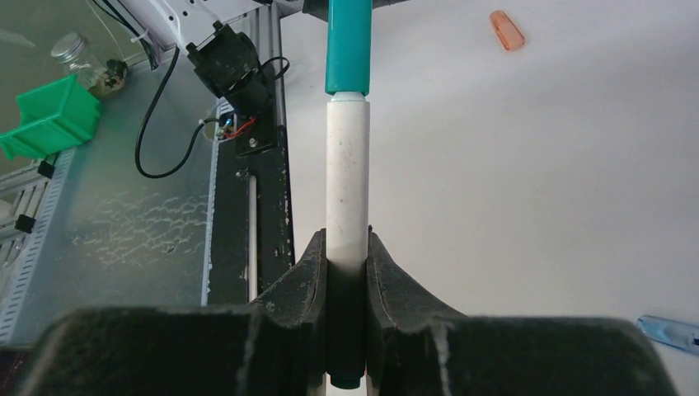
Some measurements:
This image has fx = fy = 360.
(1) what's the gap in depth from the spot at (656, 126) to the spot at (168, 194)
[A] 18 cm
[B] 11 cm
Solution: [A] 18 cm
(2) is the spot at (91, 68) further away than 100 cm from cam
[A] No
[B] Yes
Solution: [A] No
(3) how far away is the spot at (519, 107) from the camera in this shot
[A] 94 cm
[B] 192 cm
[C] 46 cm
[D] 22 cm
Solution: [C] 46 cm
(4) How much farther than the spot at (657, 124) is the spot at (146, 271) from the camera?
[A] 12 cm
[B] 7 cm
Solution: [A] 12 cm
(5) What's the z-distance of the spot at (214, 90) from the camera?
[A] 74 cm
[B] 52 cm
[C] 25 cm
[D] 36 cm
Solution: [B] 52 cm
